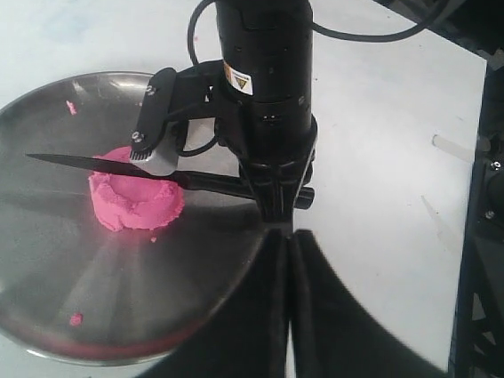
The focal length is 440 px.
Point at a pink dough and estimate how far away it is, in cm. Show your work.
Location: (134, 203)
Opposite edges: (91, 199), (180, 210)
Span in pixels = sqrt((180 - 91)^2 + (210 - 199)^2) = 90 px
Real span ≈ 7.0 cm
Distance from the camera = focal length * real span / span in pixels = 440 * 7.0 / 90 = 34.2 cm
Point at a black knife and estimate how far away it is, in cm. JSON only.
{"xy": [81, 164], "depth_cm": 36.1}
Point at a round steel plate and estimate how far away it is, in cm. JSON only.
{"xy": [53, 299], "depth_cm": 31.5}
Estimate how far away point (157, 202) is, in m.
0.353
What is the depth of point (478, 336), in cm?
40.5
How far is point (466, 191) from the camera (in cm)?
50.1
